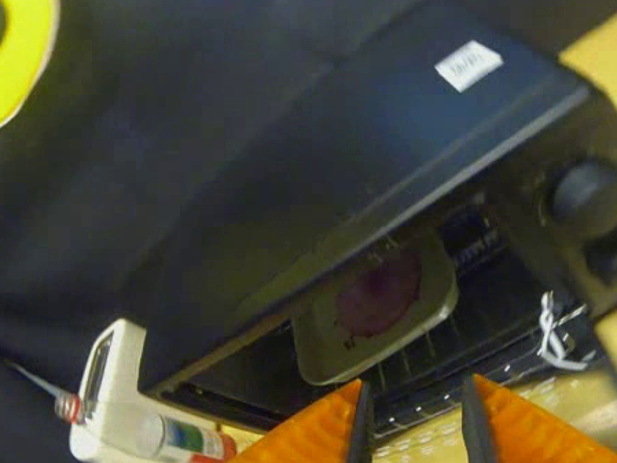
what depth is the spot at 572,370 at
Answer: 24.4 centimetres
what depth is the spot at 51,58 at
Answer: 43.7 centimetres
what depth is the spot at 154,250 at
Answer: 63.8 centimetres
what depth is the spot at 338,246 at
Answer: 21.3 centimetres
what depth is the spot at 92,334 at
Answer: 71.0 centimetres
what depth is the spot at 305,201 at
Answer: 26.7 centimetres
